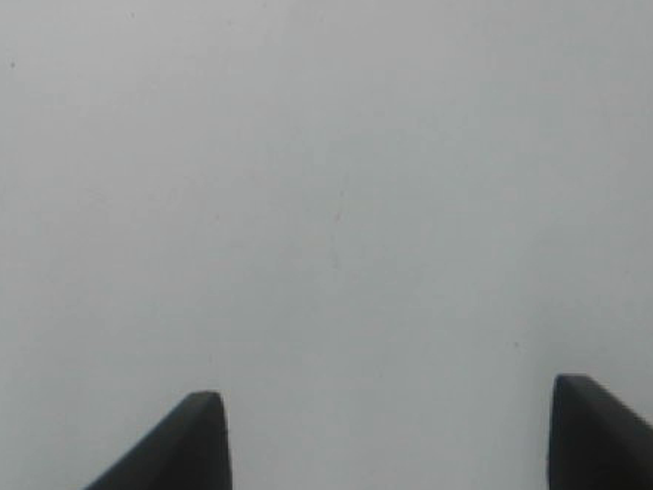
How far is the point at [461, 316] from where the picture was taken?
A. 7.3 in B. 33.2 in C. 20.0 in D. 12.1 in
D
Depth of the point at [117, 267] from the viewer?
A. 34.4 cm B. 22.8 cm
A
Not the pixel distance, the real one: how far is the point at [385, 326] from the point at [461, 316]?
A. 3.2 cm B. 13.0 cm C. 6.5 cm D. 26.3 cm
A
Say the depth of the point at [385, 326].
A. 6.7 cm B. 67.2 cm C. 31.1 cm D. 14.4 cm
C
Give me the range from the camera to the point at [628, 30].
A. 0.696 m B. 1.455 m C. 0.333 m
C
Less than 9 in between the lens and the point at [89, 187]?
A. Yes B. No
B
